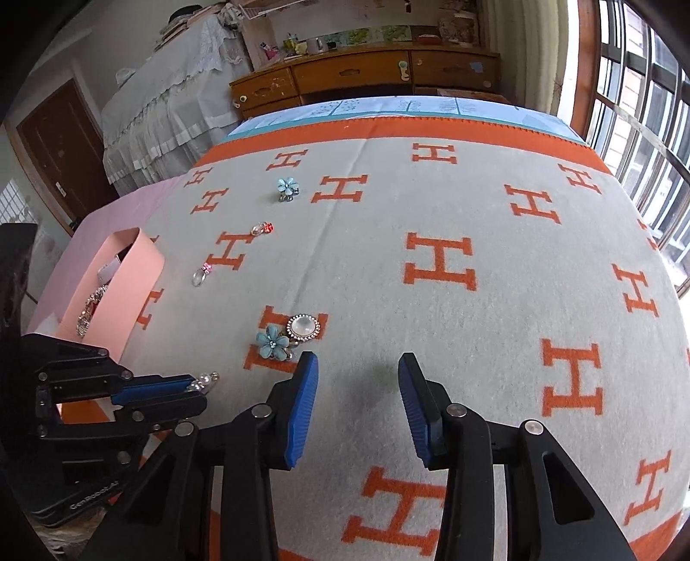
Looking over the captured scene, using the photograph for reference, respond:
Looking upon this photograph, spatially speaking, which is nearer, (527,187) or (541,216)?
(541,216)

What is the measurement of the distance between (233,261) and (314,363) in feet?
0.44

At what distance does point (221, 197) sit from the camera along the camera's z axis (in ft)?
0.89

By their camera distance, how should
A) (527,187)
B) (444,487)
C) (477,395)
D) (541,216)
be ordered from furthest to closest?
1. (527,187)
2. (541,216)
3. (477,395)
4. (444,487)

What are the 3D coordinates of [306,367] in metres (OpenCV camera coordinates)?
(-0.021, 0.029, 0.104)

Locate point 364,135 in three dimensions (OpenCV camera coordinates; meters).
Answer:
(0.009, -0.203, 0.288)

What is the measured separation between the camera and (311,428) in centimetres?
12.4

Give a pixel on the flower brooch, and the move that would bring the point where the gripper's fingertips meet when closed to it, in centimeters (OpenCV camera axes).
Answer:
[273, 342], offset (-5.3, -0.9, 2.5)

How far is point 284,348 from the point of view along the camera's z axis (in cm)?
15.1

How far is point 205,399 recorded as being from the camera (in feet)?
0.44

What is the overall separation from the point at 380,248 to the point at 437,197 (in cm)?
7.3

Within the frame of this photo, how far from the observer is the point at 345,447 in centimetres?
11.6

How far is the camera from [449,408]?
0.08 m

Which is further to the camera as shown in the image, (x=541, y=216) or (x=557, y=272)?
(x=541, y=216)

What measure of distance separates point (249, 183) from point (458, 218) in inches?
9.27

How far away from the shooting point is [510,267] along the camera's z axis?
0.15 meters

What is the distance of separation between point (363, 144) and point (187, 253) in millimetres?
229

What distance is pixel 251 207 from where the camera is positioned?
242 millimetres
